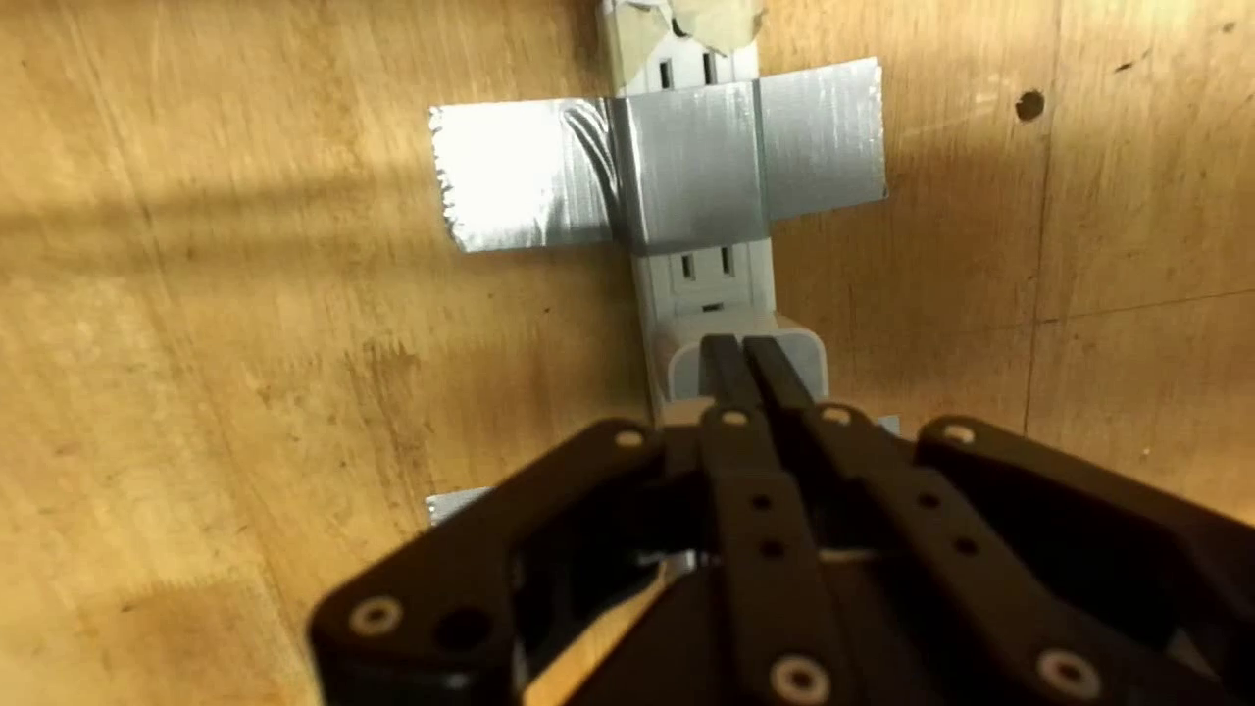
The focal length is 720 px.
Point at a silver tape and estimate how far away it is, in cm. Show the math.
Location: (778, 135)
Endpoints: (441, 192), (882, 142)
Apparent size = sqrt((882 - 441)**2 + (192 - 142)**2) = 444 px
Actual size ~ 15.3 cm
Distance = focal length * actual size / apparent size = 720 * 15.3 / 444 = 24.8 cm
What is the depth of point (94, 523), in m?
0.271
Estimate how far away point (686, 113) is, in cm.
21.6
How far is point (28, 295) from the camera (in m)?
0.242
